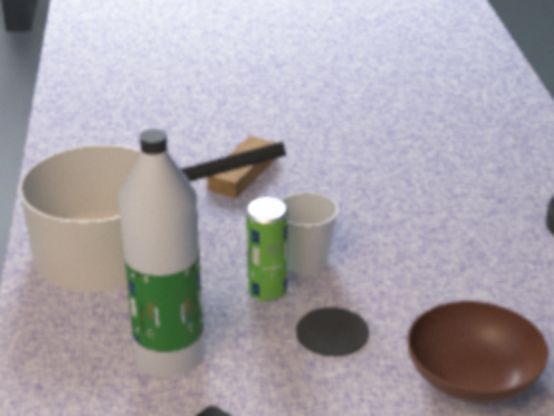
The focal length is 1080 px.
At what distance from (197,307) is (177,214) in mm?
144

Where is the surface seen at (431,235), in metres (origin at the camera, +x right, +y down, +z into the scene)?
(0.223, 0.040, 1.557)

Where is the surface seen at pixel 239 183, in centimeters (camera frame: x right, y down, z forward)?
(-5.7, -3.6, 163.7)

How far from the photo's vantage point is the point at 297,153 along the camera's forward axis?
175.5 cm

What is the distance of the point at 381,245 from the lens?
5.044 ft

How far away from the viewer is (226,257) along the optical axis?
4.968ft

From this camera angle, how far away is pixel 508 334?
1.34m

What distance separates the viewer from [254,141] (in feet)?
5.67

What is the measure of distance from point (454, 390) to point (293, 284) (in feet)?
1.04

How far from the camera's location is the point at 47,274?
1461 mm

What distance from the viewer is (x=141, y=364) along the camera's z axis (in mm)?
1312

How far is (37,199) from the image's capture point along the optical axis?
4.993 feet

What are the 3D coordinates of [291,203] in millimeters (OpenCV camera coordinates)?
(20, -6, 1487)

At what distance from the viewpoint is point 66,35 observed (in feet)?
7.02

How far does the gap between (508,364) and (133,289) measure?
0.46 metres

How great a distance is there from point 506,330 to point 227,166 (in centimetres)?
43.4
